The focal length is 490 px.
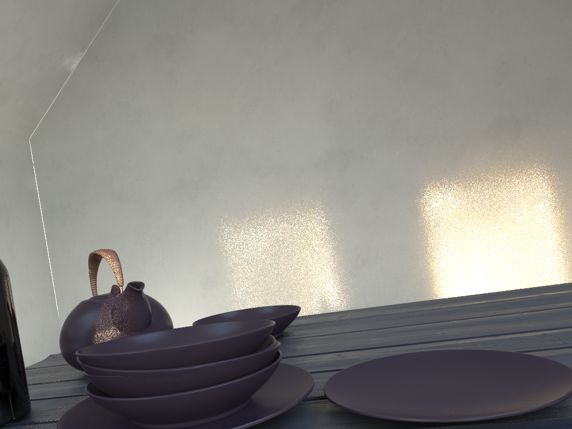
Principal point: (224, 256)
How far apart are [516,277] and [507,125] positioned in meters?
1.17

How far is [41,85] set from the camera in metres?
4.31

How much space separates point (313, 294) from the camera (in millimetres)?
4118

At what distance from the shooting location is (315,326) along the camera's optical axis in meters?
1.05

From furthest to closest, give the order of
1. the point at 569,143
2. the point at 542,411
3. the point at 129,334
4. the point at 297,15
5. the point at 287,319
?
the point at 297,15 > the point at 569,143 > the point at 287,319 > the point at 129,334 > the point at 542,411

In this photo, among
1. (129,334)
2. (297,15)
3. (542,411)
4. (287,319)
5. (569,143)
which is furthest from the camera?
(297,15)

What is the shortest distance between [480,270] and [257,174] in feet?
6.35

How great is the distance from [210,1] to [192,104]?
34.9 inches

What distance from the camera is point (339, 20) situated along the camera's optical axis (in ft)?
13.1

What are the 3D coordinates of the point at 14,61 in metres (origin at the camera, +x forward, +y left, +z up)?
(3.87, 1.66, 1.55)

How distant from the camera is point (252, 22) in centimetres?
415

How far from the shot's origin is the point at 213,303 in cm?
431

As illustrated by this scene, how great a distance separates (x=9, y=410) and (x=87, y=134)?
13.8ft

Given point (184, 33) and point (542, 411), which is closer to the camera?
point (542, 411)

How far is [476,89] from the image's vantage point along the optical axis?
12.4 ft

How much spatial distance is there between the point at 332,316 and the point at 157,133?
356 cm

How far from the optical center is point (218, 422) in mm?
501

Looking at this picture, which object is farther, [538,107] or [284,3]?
[284,3]

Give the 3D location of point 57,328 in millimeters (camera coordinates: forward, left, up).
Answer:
(4587, 1588, -681)

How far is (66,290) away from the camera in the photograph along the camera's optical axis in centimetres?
462

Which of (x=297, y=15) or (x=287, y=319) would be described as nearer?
(x=287, y=319)

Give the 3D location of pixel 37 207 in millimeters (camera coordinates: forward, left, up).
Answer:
(4592, 1767, 457)

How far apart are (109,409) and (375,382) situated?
0.29 meters
